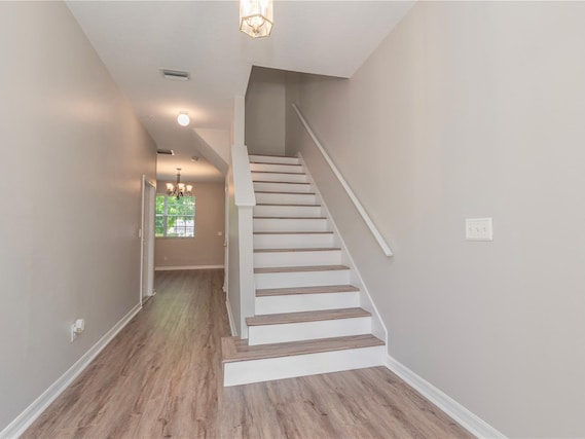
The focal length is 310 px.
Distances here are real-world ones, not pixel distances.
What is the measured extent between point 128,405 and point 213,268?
7.63 meters

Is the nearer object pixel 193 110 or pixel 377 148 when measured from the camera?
pixel 377 148

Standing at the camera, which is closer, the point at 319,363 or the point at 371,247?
the point at 319,363

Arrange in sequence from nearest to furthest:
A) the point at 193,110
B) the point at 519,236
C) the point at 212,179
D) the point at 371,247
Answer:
the point at 519,236
the point at 371,247
the point at 193,110
the point at 212,179

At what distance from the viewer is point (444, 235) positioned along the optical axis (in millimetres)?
1795

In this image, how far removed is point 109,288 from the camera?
3.05 meters

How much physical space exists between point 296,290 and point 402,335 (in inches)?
37.0

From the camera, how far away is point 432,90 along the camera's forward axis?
1.88 meters

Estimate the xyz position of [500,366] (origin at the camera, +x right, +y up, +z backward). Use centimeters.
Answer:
(99, -70, -145)

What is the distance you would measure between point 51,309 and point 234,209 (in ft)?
5.20

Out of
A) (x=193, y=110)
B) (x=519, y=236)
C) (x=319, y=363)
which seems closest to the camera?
(x=519, y=236)

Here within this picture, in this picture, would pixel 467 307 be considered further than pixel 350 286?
No

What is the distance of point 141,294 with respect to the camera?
4492 mm

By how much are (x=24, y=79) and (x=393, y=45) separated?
234 cm

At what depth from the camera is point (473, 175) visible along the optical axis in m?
1.59

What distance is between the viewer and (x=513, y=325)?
1.38 m

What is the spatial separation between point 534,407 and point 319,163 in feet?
10.6

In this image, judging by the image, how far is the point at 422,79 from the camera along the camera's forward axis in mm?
1977

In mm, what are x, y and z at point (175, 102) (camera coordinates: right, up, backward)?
(-1385, 1387, -3646)

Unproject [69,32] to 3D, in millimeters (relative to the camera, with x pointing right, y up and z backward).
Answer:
(-1522, 1278, -2113)

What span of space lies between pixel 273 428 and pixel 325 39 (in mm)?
2661

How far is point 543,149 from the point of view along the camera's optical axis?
125 cm

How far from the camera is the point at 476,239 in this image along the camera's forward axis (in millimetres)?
1575
